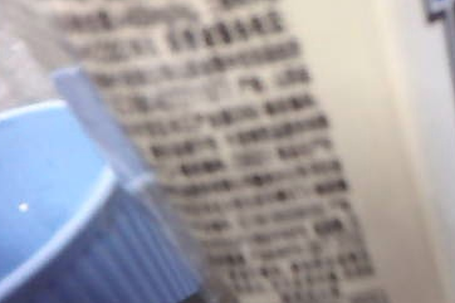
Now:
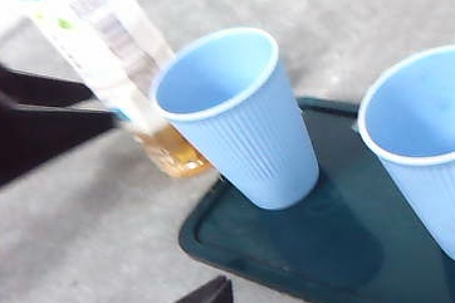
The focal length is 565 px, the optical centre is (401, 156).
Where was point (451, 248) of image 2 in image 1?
out of view
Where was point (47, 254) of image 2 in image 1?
out of view
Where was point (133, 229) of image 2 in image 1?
out of view
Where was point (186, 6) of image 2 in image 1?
out of view
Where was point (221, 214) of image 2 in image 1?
out of view
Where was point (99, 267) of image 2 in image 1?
out of view
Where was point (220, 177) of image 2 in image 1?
out of view
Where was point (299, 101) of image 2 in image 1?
out of view
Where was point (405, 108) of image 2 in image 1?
out of view
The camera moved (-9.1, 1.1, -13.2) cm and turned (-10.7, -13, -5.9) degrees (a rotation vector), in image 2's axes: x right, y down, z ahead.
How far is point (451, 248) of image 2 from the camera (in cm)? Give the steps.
Same point in image 1: out of view, so can't triangulate
Estimated depth ≈ 31.8 cm
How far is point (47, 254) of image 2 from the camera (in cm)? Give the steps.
Same point in image 1: out of view, so can't triangulate
Estimated depth ≈ 44.2 cm
